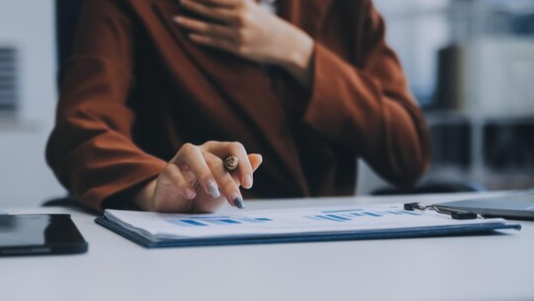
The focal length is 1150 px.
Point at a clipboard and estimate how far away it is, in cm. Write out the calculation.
Pixel: (307, 231)
Opposite edges: (98, 222), (519, 225)
Apparent size = √((519 - 98)² + (225 - 222)²) = 421 px
Real size ≈ 31.0 cm
Depth = focal length × real size / apparent size = 1150 × 31.0 / 421 = 84.7 cm
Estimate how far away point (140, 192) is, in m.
0.998
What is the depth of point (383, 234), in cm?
83.2
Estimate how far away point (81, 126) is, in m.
1.102
